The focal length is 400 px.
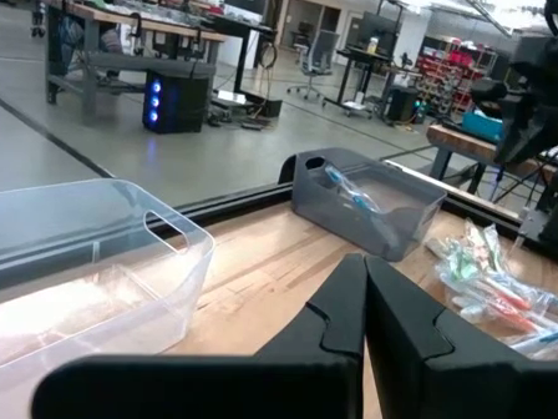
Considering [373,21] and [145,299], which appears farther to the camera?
[373,21]

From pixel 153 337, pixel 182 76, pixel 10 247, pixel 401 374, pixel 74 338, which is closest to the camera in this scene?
pixel 401 374

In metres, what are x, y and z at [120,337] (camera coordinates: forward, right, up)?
(0.274, -0.102, -0.083)

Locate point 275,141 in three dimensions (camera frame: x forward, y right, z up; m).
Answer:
(4.163, -0.017, 0.694)

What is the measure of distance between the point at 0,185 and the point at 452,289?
2.451 metres

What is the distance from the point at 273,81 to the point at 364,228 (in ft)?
16.844

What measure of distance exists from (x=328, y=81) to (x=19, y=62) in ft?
11.509

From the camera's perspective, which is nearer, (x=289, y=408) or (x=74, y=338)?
(x=289, y=408)

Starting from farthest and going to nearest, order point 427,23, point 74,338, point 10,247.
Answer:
point 427,23, point 10,247, point 74,338

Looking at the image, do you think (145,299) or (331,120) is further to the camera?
(331,120)

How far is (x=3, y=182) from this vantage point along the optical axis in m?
2.294

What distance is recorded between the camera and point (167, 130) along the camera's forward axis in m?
3.626

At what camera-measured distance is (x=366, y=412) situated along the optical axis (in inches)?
11.52

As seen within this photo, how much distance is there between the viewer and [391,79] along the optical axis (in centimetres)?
491.6

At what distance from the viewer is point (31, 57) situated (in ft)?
15.229

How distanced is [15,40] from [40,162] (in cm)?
323.0

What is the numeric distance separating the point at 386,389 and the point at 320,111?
5362mm

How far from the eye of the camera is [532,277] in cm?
55.4

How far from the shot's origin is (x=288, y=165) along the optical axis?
704mm

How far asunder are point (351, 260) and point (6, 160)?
114.75 inches

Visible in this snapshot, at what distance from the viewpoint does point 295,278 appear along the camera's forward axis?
1.434 ft

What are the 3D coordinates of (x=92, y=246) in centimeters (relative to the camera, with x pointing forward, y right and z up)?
(37.6, -16.2, -3.2)

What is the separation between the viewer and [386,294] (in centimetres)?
7.9
